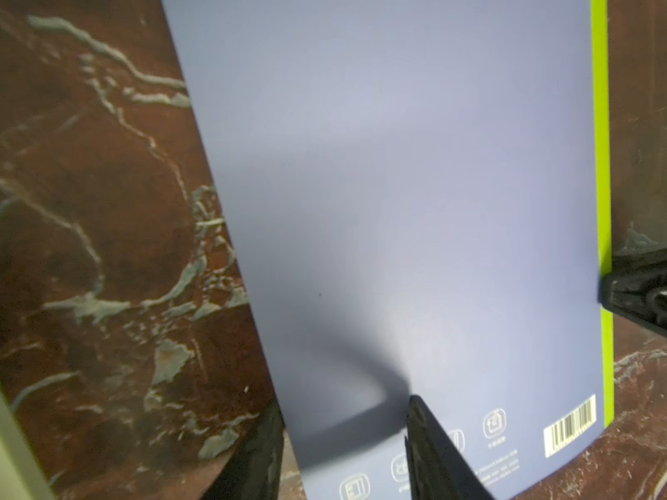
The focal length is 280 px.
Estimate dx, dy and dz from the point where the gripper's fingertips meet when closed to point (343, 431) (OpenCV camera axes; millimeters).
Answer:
(0, 11, 6)

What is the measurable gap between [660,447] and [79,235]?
294 millimetres

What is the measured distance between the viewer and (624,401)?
0.142 meters

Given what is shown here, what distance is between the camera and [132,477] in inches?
3.57

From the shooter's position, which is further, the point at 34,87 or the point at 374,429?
the point at 374,429

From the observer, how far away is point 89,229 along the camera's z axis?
0.259 ft

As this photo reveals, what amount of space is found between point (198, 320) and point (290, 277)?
0.100 ft

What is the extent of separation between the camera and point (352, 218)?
0.088 metres

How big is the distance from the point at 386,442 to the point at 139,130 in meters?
0.126

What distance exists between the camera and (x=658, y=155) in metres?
0.124

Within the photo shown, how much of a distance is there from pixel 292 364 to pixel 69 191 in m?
0.077

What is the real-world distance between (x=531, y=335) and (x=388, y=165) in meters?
0.089

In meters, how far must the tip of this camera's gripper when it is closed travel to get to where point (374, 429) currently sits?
0.018

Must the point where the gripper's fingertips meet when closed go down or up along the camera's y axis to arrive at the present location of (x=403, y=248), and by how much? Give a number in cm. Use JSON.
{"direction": "up", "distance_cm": 5.0}

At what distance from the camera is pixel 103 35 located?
0.074 metres

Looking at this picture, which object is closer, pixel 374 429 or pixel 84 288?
pixel 84 288

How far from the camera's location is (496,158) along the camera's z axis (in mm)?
94

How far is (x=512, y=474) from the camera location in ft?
0.404

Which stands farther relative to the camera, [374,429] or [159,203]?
[374,429]

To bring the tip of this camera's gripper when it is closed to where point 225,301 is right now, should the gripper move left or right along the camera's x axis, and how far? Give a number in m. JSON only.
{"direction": "left", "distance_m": 0.038}

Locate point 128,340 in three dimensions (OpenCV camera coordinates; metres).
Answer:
(-0.060, 0.025, 0.085)

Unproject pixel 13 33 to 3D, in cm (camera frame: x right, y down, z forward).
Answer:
(-7.7, -4.9, 7.0)

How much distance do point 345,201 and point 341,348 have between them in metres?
0.047

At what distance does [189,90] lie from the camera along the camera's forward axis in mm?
79

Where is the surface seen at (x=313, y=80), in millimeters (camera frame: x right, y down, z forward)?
(-5, -45, 80)
